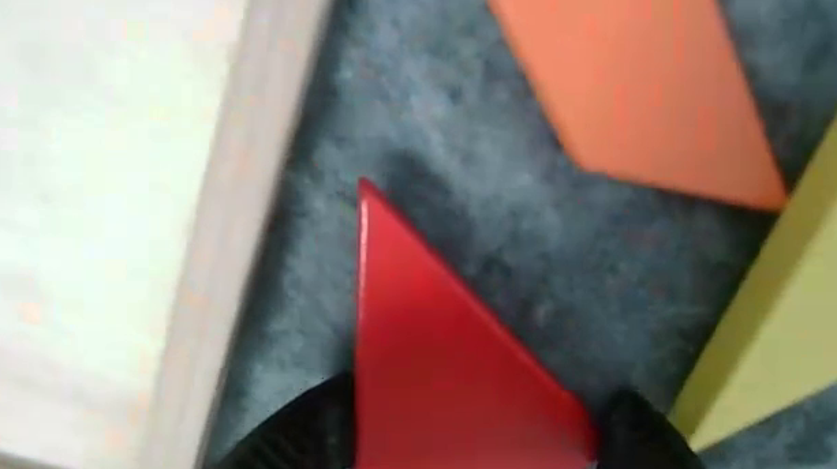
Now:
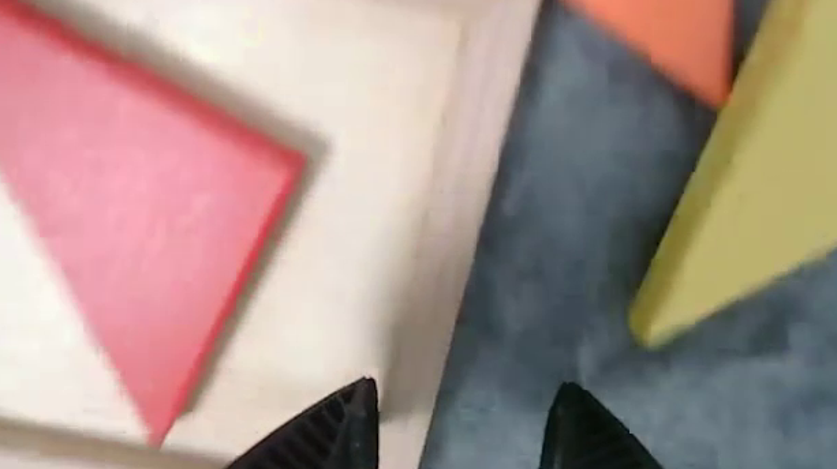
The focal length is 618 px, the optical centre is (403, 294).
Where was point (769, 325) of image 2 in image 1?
[811, 435]
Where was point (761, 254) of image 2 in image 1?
[812, 373]
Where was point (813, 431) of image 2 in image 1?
out of view
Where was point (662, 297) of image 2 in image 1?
[709, 414]
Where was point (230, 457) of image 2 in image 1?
out of view
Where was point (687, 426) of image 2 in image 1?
out of view
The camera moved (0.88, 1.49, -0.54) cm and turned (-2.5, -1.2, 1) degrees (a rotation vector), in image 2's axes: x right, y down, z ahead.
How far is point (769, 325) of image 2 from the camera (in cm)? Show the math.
In image 1: (811, 435)
Lens distortion: small
Corrected for the turn = (811, 435) rotated by (2.5, 1.2, -1) degrees = (828, 401)
Disparity in y = 401 - 325 = 76 px
Pixels from centre = 401 - 294 = 107 px
Depth = (focal length · move down - pixels from centre · move ahead) / disparity = (618 · 1.49 - 107 · (-0.54)) / 76 = (920.82 - (-57.78)) / 76 = 978.6 / 76 = 12.9 cm
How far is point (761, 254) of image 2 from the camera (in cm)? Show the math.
In image 1: (812, 373)
Lens distortion: small
Corrected for the turn = (812, 373) rotated by (2.5, 1.2, -1) degrees = (830, 339)
Disparity in y = 339 - 254 = 85 px
Pixels from centre = 339 - 294 = 45 px
Depth = (focal length · move down - pixels from centre · move ahead) / disparity = (618 · 1.49 - 45 · (-0.54)) / 85 = (920.82 - (-24.3)) / 85 = 945.12 / 85 = 11.1 cm
